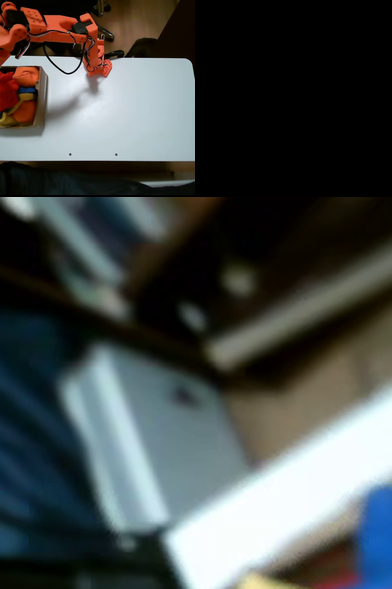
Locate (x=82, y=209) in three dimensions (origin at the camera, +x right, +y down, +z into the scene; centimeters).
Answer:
(-10.1, -16.4, 61.6)

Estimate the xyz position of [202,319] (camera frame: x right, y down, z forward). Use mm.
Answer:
(5, -78, 755)

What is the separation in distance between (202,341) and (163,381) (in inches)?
2.45

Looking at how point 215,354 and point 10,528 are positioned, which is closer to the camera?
point 10,528

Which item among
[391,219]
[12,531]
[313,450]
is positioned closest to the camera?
[313,450]

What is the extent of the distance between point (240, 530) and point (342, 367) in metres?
0.522

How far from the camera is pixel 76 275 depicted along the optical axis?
64.8 centimetres

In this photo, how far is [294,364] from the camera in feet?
2.794

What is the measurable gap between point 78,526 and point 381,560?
43.2 cm

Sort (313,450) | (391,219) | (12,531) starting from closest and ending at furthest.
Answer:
1. (313,450)
2. (12,531)
3. (391,219)

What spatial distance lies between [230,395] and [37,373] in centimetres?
30.2

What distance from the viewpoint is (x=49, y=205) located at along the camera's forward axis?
594mm

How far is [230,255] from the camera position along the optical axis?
2.436 ft

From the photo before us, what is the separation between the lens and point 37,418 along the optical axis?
628mm

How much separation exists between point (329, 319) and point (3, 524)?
0.456 m

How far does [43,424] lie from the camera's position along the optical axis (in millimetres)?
630

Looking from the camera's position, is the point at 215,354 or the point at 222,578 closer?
the point at 222,578

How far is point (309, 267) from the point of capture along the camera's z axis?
746 mm

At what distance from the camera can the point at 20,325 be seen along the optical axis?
0.680 meters

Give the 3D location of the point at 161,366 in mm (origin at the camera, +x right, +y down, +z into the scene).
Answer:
(-39, -31, 791)

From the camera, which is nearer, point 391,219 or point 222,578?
point 222,578

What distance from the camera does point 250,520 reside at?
0.316m

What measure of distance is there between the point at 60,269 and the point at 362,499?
0.477 m
